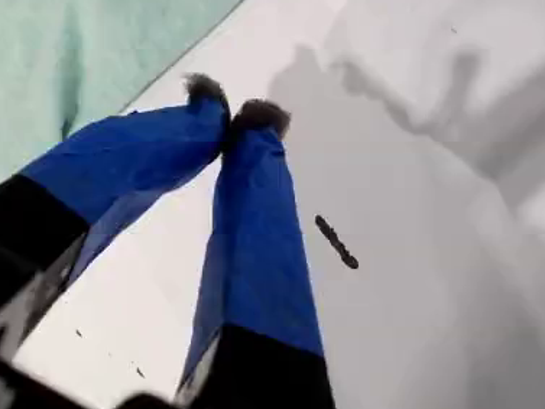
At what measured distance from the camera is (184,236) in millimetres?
227

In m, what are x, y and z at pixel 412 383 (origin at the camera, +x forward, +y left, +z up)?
(0.181, -0.035, -0.045)

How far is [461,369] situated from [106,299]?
0.135 metres

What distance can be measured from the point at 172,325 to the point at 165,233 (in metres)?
0.032

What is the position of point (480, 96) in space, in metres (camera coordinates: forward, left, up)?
(0.162, -0.046, 0.024)

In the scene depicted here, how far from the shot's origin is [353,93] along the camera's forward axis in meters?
0.182

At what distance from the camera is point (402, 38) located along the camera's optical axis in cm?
17.2

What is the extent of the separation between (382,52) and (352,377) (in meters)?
0.085

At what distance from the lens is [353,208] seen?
18.5 centimetres

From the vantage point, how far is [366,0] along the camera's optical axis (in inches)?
6.93

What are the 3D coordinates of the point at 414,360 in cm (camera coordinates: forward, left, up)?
(18.0, -3.5, -3.9)

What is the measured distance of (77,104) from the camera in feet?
0.821

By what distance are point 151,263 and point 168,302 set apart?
0.048ft

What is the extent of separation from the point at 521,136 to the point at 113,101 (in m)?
0.134

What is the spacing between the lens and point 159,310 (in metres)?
0.240

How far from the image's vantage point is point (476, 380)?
17.1cm

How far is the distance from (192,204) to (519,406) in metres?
0.108

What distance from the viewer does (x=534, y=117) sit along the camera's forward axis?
156 millimetres
